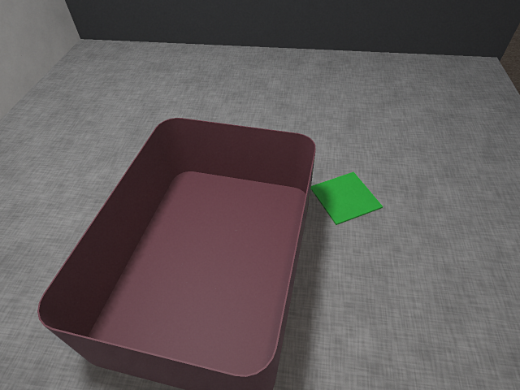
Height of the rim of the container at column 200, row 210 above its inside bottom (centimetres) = 12.5 centimeters
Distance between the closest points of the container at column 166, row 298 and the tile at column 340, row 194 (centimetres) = 1.3 centimeters
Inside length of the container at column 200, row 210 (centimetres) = 35.8 centimeters
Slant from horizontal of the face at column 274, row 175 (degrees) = 90 deg
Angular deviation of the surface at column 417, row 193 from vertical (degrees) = 90 deg
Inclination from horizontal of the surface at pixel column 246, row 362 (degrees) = 0 deg
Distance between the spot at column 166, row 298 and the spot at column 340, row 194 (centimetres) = 34.0 centimeters
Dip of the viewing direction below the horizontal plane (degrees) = 49 deg
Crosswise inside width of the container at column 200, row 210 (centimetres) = 25.7 centimeters
